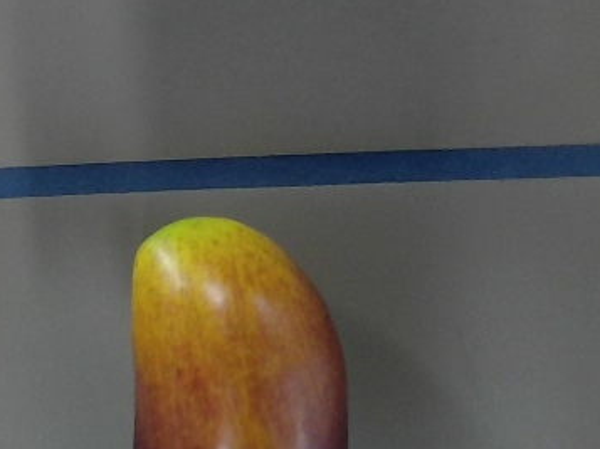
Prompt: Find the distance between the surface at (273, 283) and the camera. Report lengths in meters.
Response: About 0.208 meters from the camera.

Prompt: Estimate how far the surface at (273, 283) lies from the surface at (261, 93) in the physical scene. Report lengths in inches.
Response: I get 2.6 inches.

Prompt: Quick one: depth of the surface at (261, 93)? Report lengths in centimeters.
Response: 24.3 centimeters, roughly.

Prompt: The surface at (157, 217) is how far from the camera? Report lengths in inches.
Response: Depth: 9.6 inches.

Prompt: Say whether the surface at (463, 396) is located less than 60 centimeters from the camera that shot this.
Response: Yes

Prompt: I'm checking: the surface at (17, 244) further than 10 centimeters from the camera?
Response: Yes

